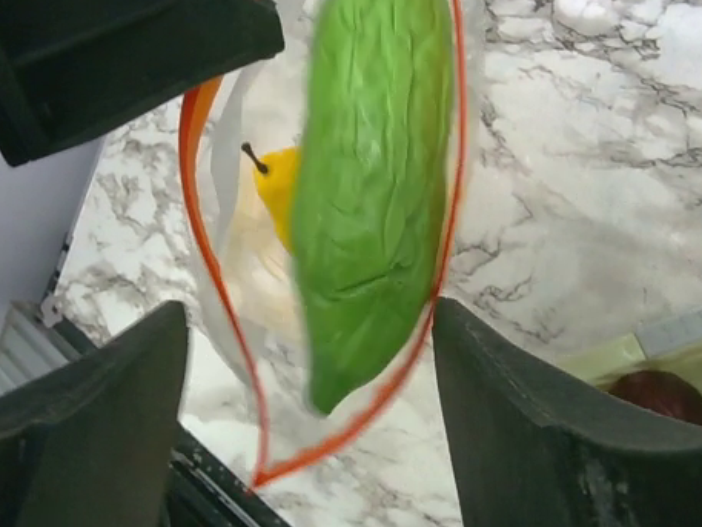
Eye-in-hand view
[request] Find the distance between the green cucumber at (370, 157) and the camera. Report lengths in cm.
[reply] 14.7 cm.
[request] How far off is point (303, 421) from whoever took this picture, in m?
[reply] About 0.411 m from the camera.
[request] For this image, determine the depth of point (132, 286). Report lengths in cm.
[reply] 52.0 cm or so.
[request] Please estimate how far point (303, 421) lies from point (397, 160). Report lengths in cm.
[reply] The distance is about 29.7 cm.
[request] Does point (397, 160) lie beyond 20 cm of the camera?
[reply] No.
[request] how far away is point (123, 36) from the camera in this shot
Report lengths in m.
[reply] Maybe 0.155 m.
